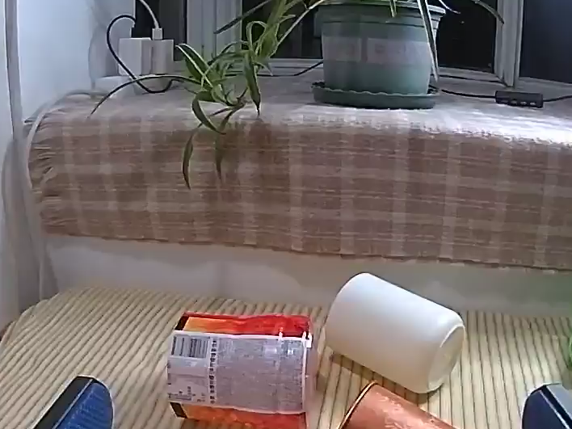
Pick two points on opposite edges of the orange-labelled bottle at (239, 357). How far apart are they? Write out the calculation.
Physical span ≈ 7.5 cm
Edge pixels: (238, 423), (241, 315)
Span in the image = √((241 − 238)² + (423 − 315)²) = 108 px
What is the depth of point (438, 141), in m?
0.429
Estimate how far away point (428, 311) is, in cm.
37.3
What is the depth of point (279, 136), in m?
0.447
